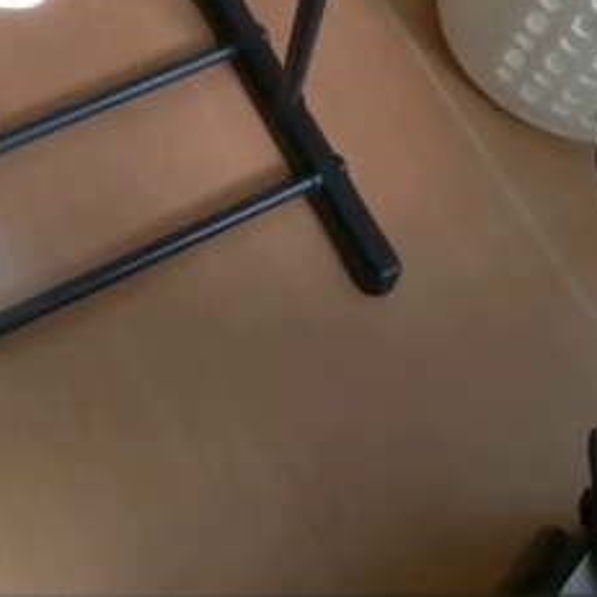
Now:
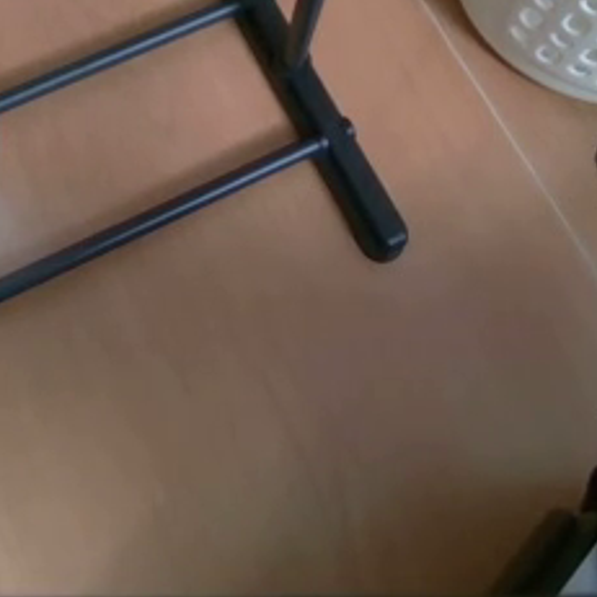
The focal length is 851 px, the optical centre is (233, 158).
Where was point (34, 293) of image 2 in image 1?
[35, 327]
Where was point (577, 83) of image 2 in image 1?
[563, 122]
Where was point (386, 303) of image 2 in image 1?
[380, 336]
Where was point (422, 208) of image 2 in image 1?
[414, 242]
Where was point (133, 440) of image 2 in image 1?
[131, 472]
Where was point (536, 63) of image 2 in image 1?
[523, 102]
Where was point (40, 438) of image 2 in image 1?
[39, 469]
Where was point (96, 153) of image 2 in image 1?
[97, 191]
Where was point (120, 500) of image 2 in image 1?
[118, 531]
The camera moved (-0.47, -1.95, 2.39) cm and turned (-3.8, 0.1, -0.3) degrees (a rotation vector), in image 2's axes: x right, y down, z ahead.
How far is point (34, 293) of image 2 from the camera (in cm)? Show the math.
Match in image 1: (35, 327)
Lens distortion: small
With the camera's turn undone = (35, 327) rotated by (3.8, -0.1, 0.3) degrees = (35, 268)
Shift in y = 268 - 293 = -25 px
Pixels from centre = 268 - 158 = 110 px
Depth = (focal length × move down - pixels from centre × move ahead) / shift = (851 × (-1.95) - 110 × 2.39) / (-25) = (-1659.45 - 262.9) / (-25) = -1922.35 / (-25) = 76.9 cm
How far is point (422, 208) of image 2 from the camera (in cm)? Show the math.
Match in image 1: (414, 242)
Lens distortion: small
With the camera's turn undone = (414, 242) rotated by (3.8, -0.1, 0.3) degrees = (411, 186)
Shift in y = 186 - 208 = -22 px
Pixels from centre = 186 - 158 = 28 px
Depth = (focal length × move down - pixels from centre × move ahead) / shift = (851 × (-1.95) - 28 × 2.39) / (-22) = (-1659.45 - 66.92) / (-22) = -1726.37 / (-22) = 78.5 cm
